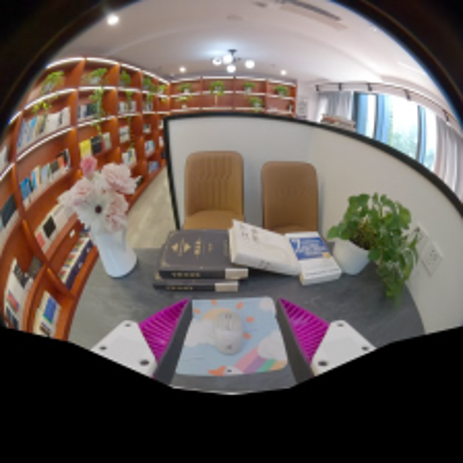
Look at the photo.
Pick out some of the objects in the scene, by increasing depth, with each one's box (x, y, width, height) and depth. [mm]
pink flower: [81, 155, 16, 23]; 269 mm
pink flower: [101, 163, 35, 31]; 317 mm
colorful mouse pad: [176, 298, 111, 78]; 336 mm
white computer mouse: [213, 310, 31, 43]; 375 mm
white flower vase: [91, 229, 45, 48]; 459 mm
white flower vase: [333, 240, 35, 35]; 460 mm
white book: [229, 221, 71, 54]; 486 mm
black hardcover book: [159, 229, 89, 50]; 491 mm
white book: [285, 232, 56, 53]; 508 mm
brown leather chair: [263, 161, 55, 73]; 1080 mm
brown leather chair: [184, 151, 60, 78]; 1246 mm
black hardcover book: [91, 136, 10, 19]; 1403 mm
green potted plant: [178, 83, 14, 10]; 3243 mm
green potted plant: [275, 85, 14, 12]; 3303 mm
green potted plant: [248, 97, 15, 15]; 3573 mm

